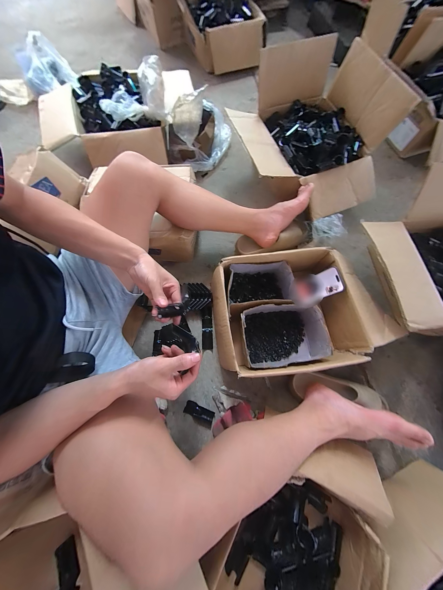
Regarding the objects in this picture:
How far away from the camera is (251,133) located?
1.963 ft

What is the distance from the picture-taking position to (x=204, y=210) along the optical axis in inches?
20.25

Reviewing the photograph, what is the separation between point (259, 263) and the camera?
1.704ft

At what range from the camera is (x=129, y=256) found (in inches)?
14.82

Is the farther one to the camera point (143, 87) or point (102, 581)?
point (143, 87)

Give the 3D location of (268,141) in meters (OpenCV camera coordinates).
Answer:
(0.155, -0.504, 0.612)

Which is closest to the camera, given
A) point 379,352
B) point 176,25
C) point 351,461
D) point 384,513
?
point 384,513

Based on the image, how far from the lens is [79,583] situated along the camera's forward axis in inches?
11.71

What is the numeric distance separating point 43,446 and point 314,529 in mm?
572

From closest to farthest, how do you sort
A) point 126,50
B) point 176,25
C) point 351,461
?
point 351,461 < point 176,25 < point 126,50

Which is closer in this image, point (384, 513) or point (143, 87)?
point (384, 513)

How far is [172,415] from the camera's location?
50.3 cm

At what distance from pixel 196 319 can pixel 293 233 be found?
1.370ft

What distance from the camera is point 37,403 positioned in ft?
0.99

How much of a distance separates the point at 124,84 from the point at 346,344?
3.861 ft

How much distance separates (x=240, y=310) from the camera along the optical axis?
493 mm

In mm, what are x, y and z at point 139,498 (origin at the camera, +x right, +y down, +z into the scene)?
(-115, 287, 262)

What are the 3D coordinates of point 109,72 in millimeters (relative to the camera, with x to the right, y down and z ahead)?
(-429, -852, 712)

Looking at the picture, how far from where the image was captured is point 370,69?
1.769 feet

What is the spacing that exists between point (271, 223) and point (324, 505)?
724mm

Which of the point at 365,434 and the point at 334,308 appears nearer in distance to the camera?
the point at 365,434

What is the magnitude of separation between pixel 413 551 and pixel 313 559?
0.628ft

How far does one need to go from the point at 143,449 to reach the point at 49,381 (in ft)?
0.68
